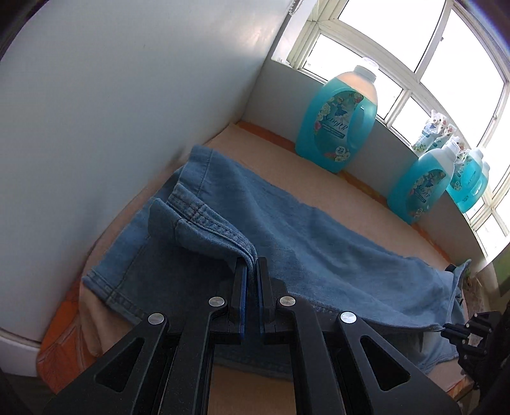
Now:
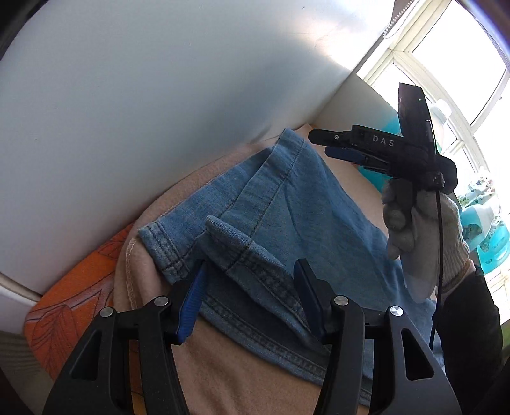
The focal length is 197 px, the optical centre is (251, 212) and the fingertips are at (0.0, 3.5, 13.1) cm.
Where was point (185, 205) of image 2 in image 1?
[113, 247]
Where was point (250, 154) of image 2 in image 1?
[164, 178]
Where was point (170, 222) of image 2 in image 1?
[104, 265]
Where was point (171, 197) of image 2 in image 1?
[102, 244]
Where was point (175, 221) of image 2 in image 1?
[107, 262]
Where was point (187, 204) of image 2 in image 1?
[114, 246]
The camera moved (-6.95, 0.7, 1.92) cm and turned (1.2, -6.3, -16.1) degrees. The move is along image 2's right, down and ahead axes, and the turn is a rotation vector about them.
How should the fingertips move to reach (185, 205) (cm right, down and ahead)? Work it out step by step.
In image 1: (113, 247)
Lens distortion: too large to triangulate
Depth by eye ≈ 14.5 cm
Right of the camera ≈ -5.1 cm
Down from the camera ≈ -0.6 cm
From the fingertips = (right, down, depth) − fingertips = (-5.1, -0.6, 14.5) − (0.0, 3.5, 13.1) = (-5.1, -4.1, 1.4) cm
Between the fingers? no
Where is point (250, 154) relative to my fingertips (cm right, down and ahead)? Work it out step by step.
In image 1: (164, 178)
Lens distortion: too large to triangulate
Depth by eye ≈ 22.6 cm
Right of the camera ≈ -0.2 cm
Down from the camera ≈ -6.9 cm
From the fingertips = (right, down, depth) − fingertips = (-0.2, -6.9, 22.6) − (0.0, 3.5, 13.1) = (-0.2, -10.4, 9.5) cm
Between the fingers? no
